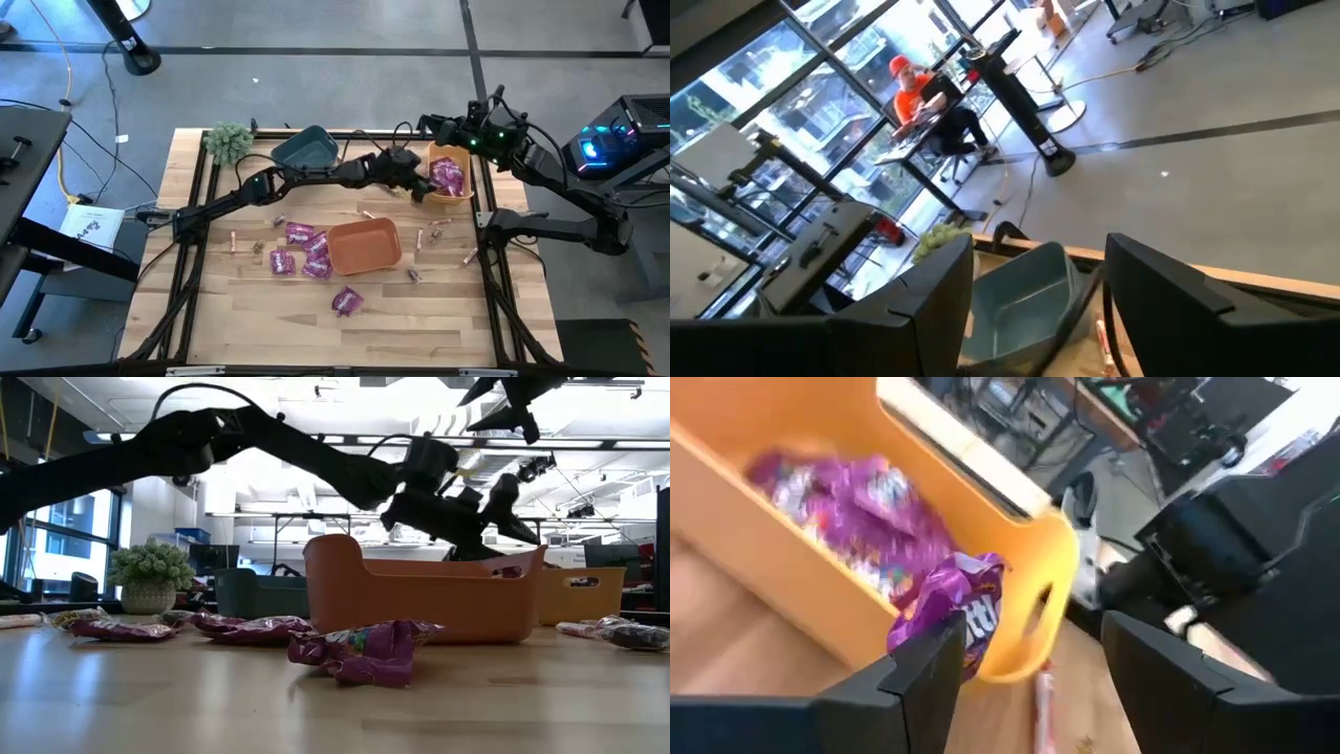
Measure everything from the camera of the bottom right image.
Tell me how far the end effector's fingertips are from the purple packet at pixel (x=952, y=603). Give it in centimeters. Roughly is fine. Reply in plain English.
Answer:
The distance separating the purple packet at pixel (x=952, y=603) from the fingertips is 3 centimeters.
